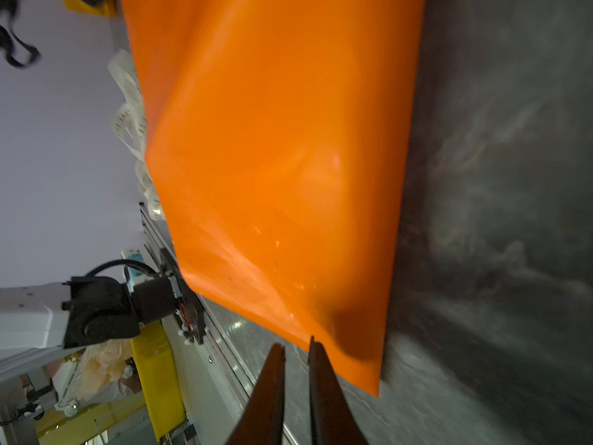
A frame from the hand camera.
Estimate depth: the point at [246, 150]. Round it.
That's 8 centimeters.

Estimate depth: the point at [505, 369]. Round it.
That's 8 centimeters.

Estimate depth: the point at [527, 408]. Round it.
That's 7 centimeters.

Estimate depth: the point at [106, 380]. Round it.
That's 80 centimeters.

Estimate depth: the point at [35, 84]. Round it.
That's 46 centimeters.

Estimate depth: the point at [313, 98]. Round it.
That's 6 centimeters.

